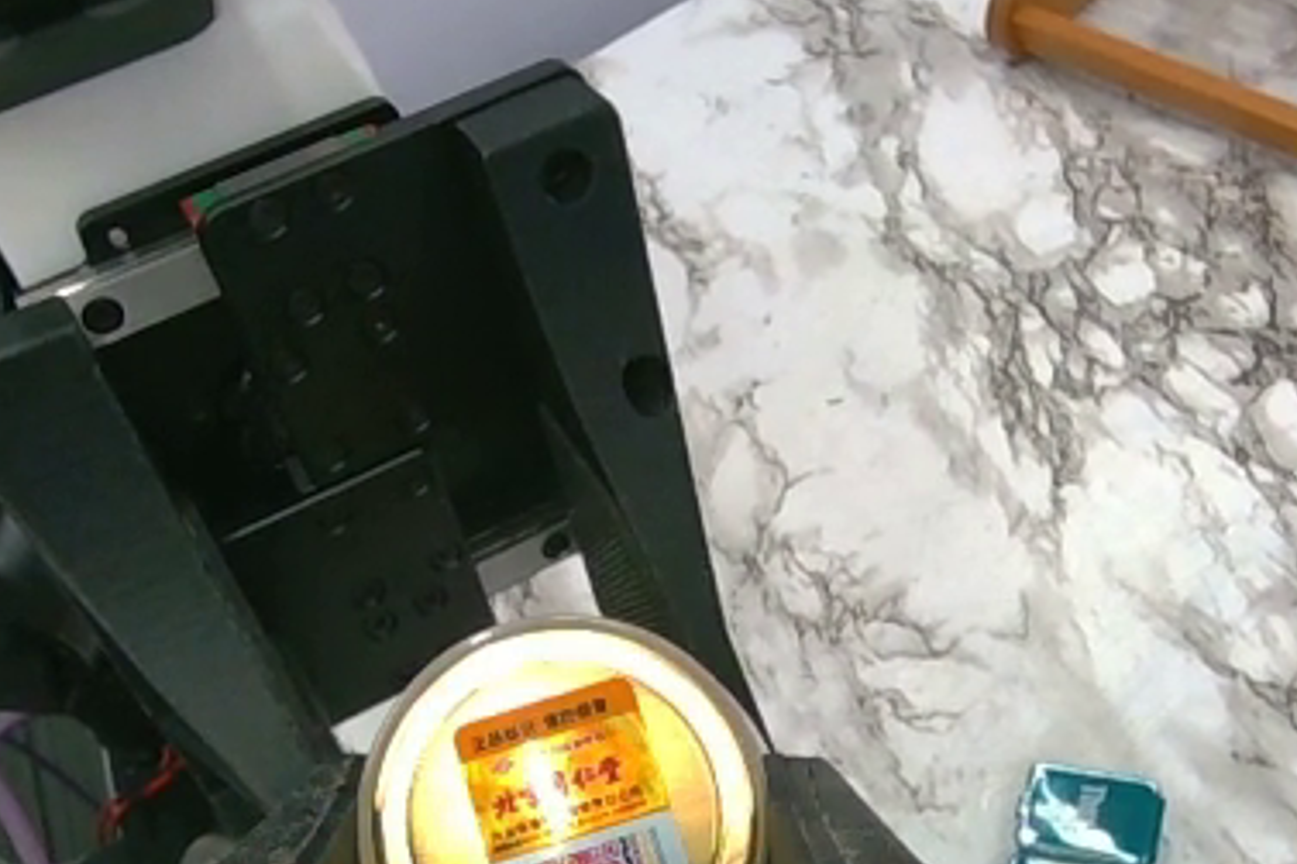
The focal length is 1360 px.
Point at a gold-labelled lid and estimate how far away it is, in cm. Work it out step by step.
Position in the image: (559, 848)
Edge pixels: (366, 836), (758, 836)
Size in pixels = 758 − 366 = 392 px
True size ≈ 3.7 cm
Depth = focal length × true size ÷ size in pixels = 1360 × 3.7 ÷ 392 = 12.8 cm
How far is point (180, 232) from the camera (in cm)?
19.5
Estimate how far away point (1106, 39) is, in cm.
53.0
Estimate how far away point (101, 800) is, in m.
0.549
